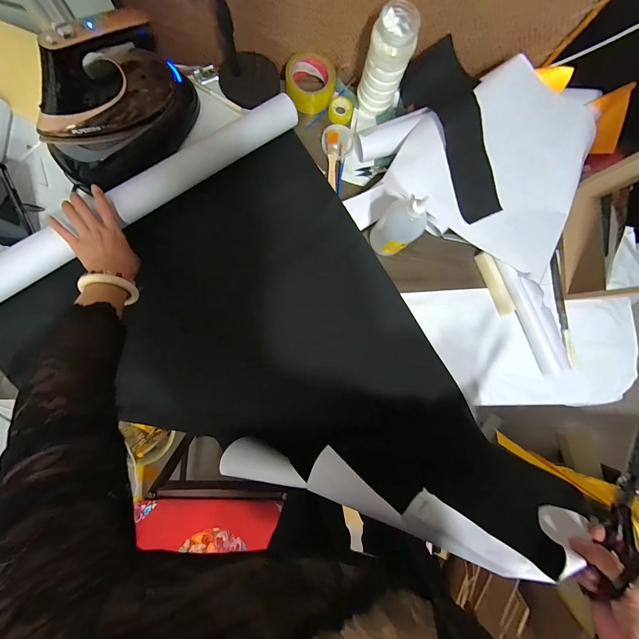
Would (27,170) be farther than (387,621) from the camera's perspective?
Yes

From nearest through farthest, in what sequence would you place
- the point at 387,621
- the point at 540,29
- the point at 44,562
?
the point at 44,562, the point at 387,621, the point at 540,29

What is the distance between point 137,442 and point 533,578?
1.277 m

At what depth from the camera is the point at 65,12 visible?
1.645 feet

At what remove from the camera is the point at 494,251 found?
2.023 ft

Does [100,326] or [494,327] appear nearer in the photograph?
[100,326]

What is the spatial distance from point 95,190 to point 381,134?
21.38 inches

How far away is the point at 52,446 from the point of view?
9.50 inches

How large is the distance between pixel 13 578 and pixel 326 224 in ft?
1.947

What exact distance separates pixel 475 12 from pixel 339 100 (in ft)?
0.884

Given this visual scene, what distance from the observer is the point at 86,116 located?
1.525ft

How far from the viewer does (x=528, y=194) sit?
0.572 metres

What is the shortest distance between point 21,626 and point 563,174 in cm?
90.1

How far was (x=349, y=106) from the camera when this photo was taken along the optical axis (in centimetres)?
62.0

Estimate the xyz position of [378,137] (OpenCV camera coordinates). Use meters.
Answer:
(0.120, -0.373, 0.577)

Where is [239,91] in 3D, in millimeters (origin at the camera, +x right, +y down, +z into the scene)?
(-171, -490, 604)

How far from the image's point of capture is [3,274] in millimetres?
509

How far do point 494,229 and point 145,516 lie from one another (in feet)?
3.853

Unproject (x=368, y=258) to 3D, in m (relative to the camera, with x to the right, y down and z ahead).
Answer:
(0.105, -0.132, 0.606)

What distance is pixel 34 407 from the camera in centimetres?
27.3

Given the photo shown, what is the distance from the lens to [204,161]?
0.562 m

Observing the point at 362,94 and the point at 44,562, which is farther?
the point at 362,94

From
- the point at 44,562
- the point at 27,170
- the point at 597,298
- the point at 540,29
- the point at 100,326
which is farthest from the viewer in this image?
the point at 597,298
